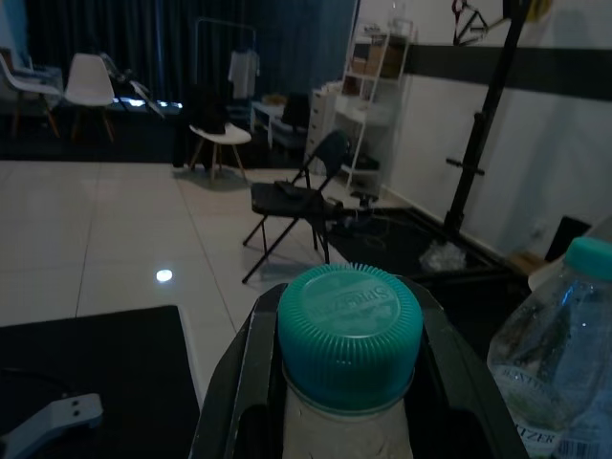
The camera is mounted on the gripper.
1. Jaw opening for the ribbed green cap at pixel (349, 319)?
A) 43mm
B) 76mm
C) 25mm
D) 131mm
C)
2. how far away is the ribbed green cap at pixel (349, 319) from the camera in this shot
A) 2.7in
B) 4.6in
A)
